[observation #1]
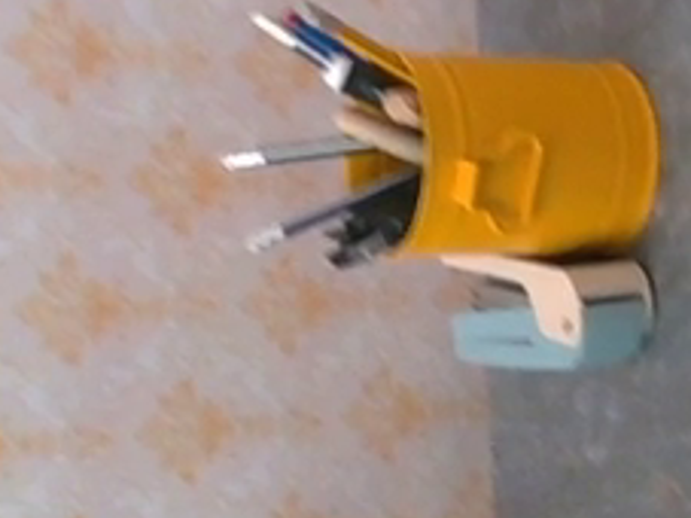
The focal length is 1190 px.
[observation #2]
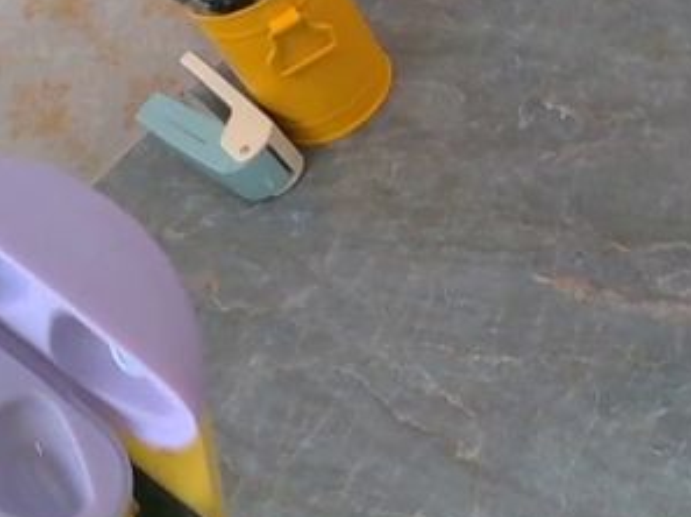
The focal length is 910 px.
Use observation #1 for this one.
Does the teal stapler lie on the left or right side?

Right.

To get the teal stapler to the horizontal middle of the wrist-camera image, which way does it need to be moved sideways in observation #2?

Right.

